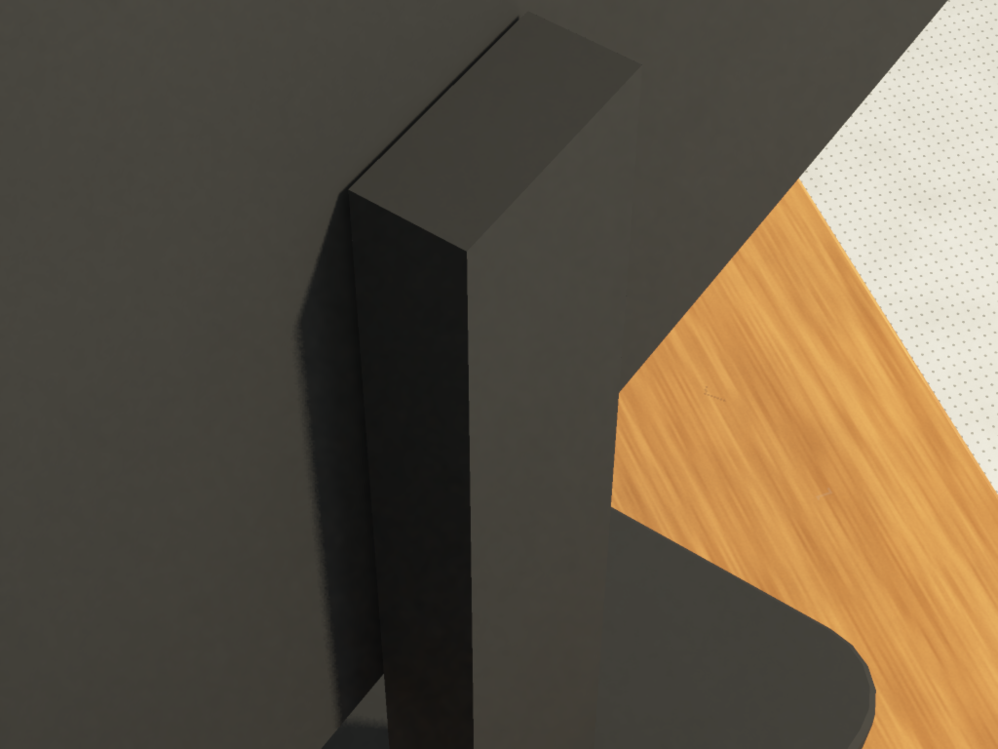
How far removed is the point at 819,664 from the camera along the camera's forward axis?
641 mm

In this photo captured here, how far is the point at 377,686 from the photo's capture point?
2.087ft

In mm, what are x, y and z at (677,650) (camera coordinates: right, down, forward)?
(51, 79, 644)

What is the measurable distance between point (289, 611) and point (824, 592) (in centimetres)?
25.6

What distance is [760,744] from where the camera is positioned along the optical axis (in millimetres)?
625

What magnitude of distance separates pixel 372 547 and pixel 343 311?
0.081 meters

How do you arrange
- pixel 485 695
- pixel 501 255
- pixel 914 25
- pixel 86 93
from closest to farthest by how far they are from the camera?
pixel 86 93, pixel 501 255, pixel 485 695, pixel 914 25

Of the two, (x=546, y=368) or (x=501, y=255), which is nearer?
(x=501, y=255)

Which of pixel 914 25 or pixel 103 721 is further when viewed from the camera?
pixel 914 25

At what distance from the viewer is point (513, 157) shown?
39.1 cm

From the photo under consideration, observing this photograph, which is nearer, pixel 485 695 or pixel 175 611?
pixel 175 611

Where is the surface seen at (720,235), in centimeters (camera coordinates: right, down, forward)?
(5.7, -3.6, 57.9)

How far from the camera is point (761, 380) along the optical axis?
0.718m

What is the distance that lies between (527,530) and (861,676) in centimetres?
20.0

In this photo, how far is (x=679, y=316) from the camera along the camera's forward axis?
581mm

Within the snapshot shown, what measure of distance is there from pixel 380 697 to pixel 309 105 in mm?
301

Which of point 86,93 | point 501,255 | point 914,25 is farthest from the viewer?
point 914,25

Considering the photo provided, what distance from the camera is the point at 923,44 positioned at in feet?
6.660

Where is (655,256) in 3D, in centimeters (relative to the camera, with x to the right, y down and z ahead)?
(3.8, -2.8, 54.3)

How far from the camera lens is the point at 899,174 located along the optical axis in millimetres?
1929

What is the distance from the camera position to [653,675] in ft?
2.095

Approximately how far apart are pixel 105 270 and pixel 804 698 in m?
0.349

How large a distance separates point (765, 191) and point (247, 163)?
10.35 inches
